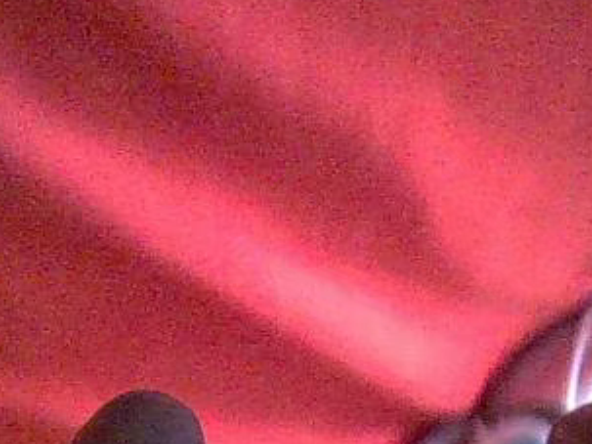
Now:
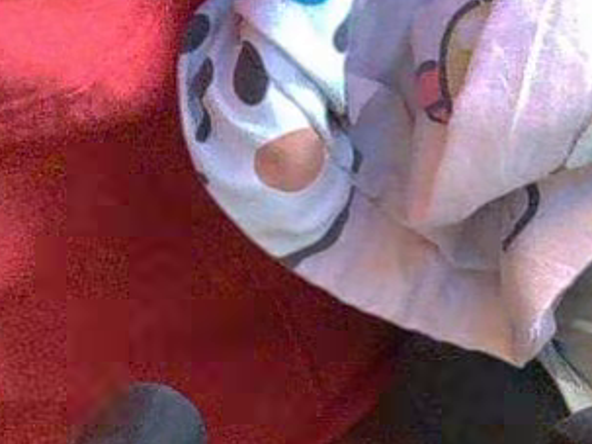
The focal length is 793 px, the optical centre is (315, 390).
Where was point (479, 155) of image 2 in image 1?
out of view
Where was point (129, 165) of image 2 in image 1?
out of view
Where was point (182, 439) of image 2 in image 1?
on the gripper
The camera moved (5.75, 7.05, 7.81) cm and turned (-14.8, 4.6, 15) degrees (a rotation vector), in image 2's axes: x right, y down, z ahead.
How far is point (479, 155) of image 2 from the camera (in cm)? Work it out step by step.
In image 1: out of view, so can't triangulate
Depth by eye ≈ 27.7 cm
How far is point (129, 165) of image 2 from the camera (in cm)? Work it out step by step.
In image 1: out of view, so can't triangulate
Depth by eye ≈ 31.8 cm
